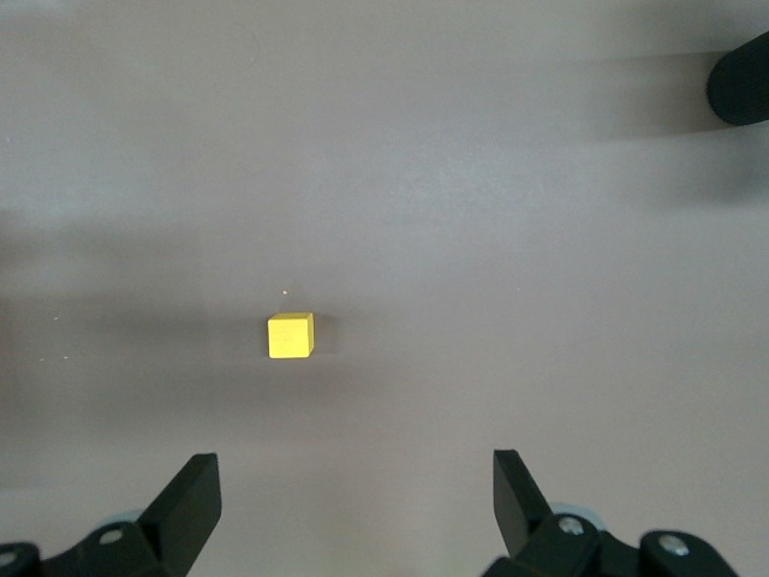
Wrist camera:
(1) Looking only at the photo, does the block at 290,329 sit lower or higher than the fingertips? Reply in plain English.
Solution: In the photo, the block at 290,329 appears higher than the fingertips.
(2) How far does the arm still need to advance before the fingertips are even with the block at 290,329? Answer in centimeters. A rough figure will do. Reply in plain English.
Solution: The approach-axis offset between the TCP and the block at 290,329 is 40 centimeters.
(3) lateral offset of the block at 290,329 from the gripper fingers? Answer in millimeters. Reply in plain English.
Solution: With respect to the gripper tips, the lateral displacement of the block at 290,329 is 103 millimeters left.
